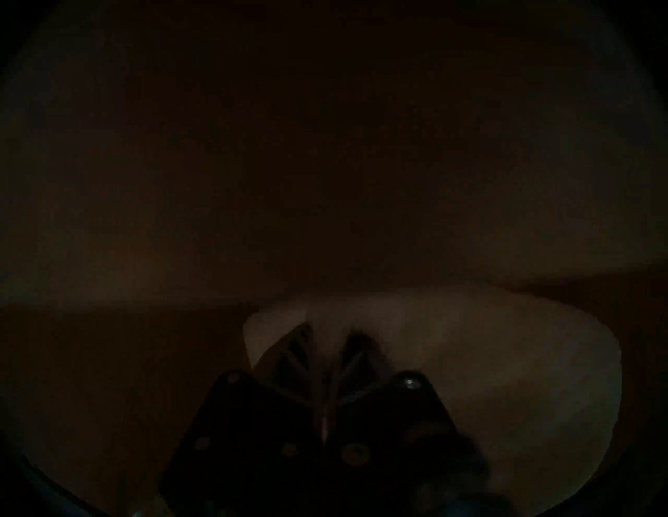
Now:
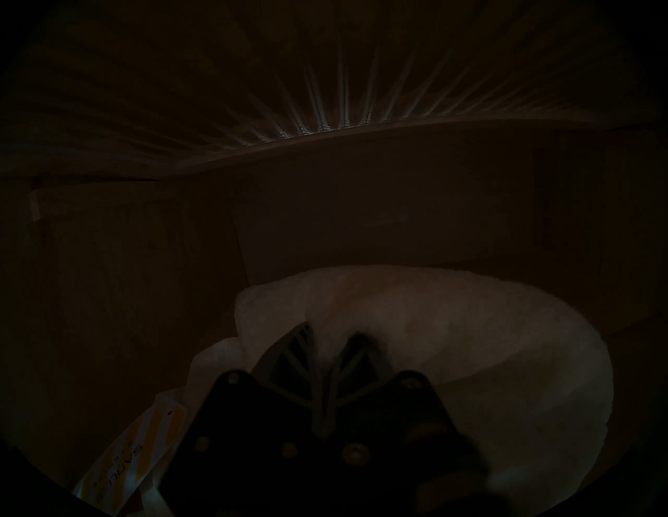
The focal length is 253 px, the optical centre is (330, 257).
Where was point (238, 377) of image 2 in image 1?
on the gripper
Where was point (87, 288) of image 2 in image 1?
[131, 338]
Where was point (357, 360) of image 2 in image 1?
on the gripper
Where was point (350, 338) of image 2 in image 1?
on the gripper
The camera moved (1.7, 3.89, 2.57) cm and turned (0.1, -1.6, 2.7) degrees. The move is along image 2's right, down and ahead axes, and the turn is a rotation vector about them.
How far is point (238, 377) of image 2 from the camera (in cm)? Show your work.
In image 1: it moves with the camera, so can't triangulate
Estimated depth ≈ 7.7 cm
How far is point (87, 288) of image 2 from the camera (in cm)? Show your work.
In image 1: (131, 338)
Lens distortion: too large to triangulate
Estimated depth ≈ 11.8 cm
